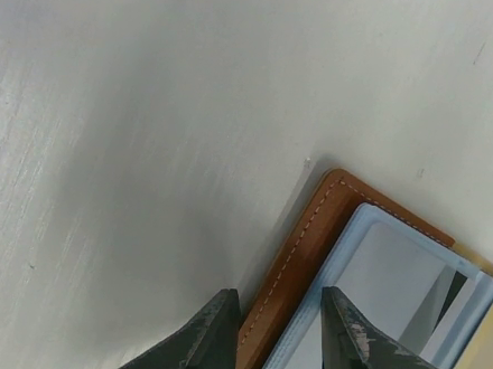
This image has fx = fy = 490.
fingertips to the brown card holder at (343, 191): 38 mm
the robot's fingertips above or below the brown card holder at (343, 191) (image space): below
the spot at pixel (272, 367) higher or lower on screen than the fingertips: lower
